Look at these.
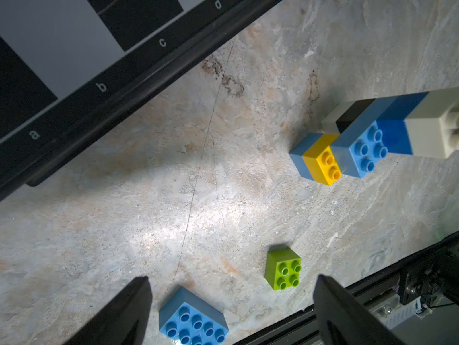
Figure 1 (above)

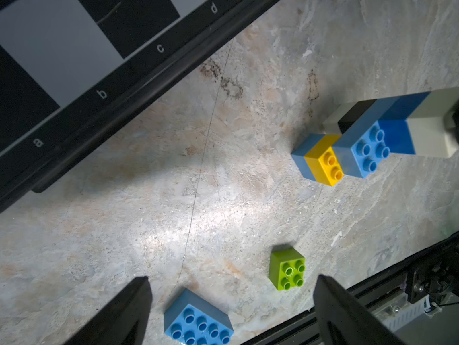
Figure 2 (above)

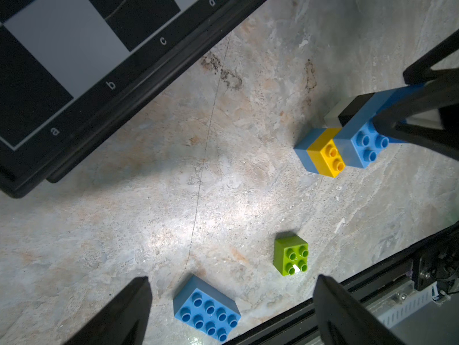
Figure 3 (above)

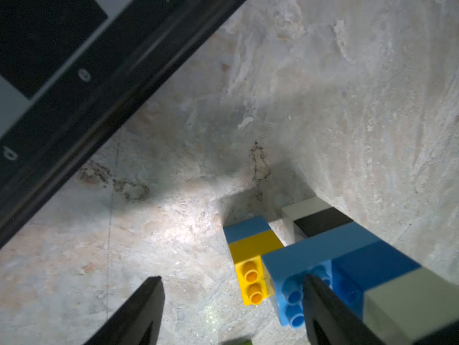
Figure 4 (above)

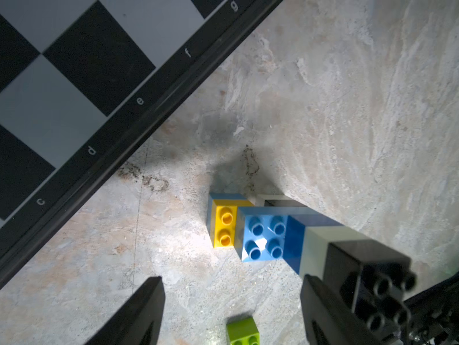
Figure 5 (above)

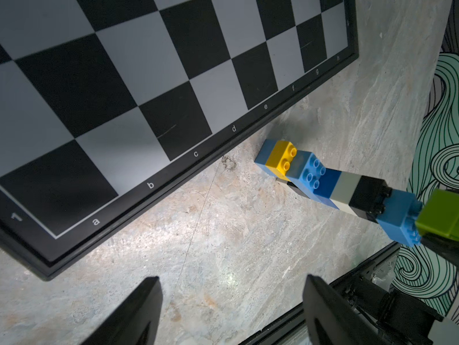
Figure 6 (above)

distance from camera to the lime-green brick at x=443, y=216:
15.7 centimeters.
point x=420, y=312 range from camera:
36.4 centimeters.
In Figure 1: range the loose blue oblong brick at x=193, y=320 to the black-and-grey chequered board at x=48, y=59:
20.0 centimeters.
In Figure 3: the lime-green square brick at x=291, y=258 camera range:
20.2 centimeters.
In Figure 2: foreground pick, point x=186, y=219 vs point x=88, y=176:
Point x=88, y=176.
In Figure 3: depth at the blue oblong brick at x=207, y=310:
18.1 centimeters.
